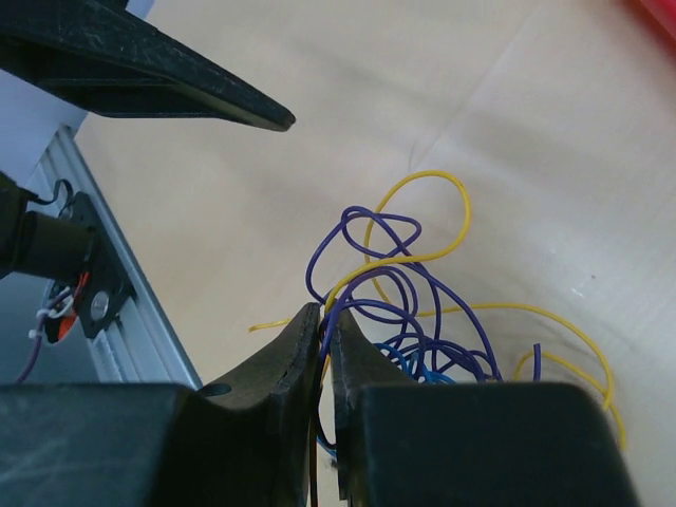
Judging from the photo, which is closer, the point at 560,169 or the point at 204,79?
the point at 204,79

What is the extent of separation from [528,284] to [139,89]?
0.18 meters

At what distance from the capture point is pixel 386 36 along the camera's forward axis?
29.0cm

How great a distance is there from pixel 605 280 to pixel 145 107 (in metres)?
0.20

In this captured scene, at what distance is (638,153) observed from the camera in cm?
18.2

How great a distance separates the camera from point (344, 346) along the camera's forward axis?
99 millimetres

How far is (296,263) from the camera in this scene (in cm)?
28.0

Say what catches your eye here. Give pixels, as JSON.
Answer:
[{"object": "cables", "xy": [401, 280]}]

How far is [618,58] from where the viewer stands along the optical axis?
19.8 centimetres

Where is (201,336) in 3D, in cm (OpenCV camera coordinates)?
(-10.5, 6.0, 31.4)

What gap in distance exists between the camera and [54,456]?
0.03 metres

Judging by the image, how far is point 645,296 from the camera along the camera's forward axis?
0.17 meters

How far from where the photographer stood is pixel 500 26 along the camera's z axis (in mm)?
240

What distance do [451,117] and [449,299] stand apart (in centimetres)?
10.7

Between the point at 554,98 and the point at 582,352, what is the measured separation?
0.13 metres

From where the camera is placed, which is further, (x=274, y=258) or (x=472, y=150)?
(x=274, y=258)

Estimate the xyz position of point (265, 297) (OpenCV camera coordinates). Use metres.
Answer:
(-0.051, 0.028, 0.287)

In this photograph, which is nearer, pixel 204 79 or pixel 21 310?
pixel 204 79
